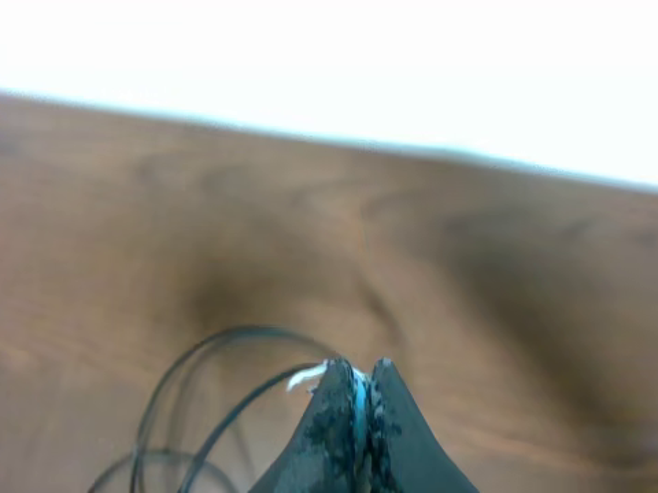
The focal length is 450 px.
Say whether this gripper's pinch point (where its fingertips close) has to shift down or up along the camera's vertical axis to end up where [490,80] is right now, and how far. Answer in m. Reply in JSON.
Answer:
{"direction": "up", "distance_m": 0.208}

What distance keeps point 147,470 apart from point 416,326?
293mm

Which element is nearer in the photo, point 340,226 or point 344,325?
point 344,325

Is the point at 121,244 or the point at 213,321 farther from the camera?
the point at 121,244

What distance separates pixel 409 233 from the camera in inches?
20.32

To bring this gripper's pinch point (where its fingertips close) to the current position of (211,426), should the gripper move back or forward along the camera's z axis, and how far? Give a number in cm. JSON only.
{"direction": "forward", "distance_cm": 34.0}

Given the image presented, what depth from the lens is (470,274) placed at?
493mm

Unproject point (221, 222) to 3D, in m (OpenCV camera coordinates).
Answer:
(-0.125, -0.028, 0.530)

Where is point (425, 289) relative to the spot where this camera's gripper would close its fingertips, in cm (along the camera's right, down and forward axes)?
(10.2, 1.3, 39.2)

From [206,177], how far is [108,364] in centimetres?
23.8

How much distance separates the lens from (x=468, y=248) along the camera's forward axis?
1.660 feet

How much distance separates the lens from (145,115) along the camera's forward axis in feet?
1.978

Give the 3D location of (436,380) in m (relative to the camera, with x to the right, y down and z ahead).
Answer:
(0.109, 0.135, 0.445)

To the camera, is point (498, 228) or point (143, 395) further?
point (498, 228)

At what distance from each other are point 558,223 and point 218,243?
15.81 inches

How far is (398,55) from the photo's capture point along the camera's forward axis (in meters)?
0.449

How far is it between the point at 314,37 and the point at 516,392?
0.414m

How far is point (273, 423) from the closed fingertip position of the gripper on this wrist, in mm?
370

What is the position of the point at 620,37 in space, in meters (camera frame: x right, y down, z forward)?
(0.262, -0.188, 0.381)

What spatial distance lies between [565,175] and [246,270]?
0.410 m

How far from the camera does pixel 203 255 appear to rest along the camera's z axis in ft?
1.685

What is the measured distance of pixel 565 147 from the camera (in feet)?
1.675

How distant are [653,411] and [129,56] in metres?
0.689

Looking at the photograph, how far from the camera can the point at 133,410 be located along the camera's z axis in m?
0.445

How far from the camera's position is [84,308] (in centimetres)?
49.1
